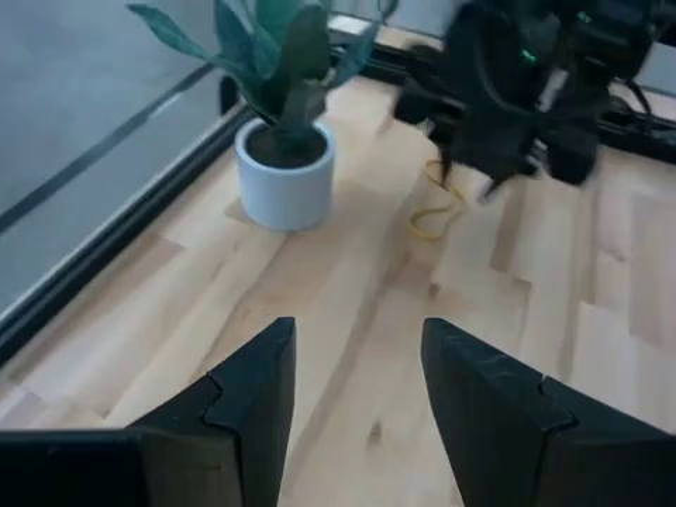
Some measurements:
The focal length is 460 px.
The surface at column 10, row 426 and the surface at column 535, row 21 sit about 18 in from each other.
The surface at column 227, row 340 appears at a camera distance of 15 in.
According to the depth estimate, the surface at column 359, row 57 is 15 in from the camera.
